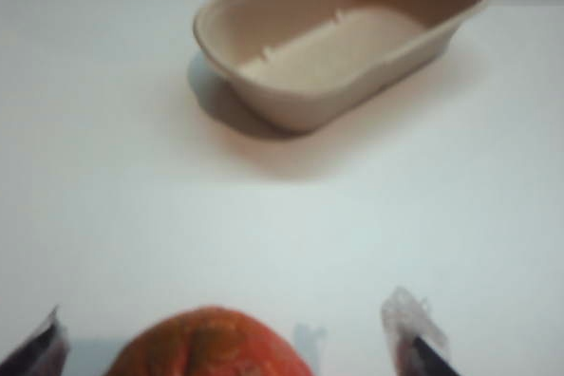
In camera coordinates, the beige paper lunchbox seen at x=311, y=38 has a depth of 32.3 cm.
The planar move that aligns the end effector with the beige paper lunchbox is 3.9 cm to the right and 0.8 cm up.
